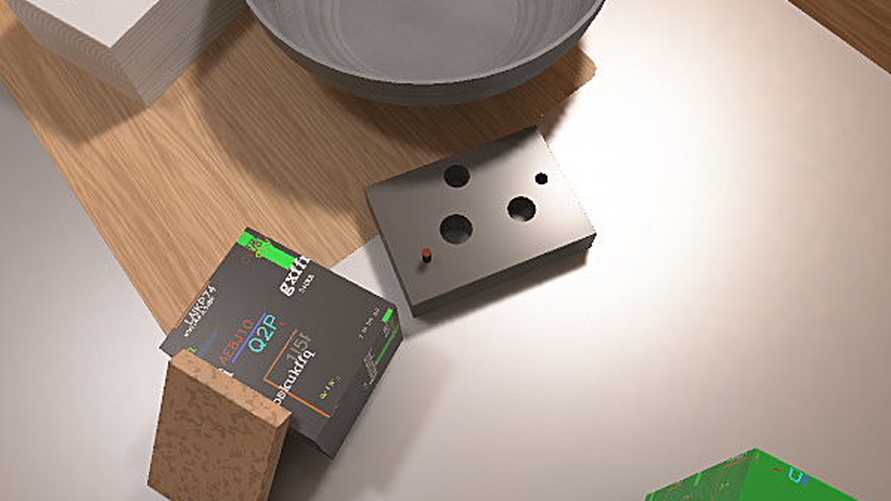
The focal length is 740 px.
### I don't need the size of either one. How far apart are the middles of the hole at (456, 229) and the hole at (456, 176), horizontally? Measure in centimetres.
3.4

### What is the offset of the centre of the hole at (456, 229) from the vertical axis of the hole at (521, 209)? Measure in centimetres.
4.0

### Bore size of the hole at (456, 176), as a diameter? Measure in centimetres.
1.6

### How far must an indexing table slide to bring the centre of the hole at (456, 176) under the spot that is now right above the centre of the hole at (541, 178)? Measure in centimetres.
5.0

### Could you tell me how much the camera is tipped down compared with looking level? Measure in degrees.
67

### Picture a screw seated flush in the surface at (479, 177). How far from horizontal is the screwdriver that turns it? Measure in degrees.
90

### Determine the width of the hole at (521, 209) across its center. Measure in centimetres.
1.7

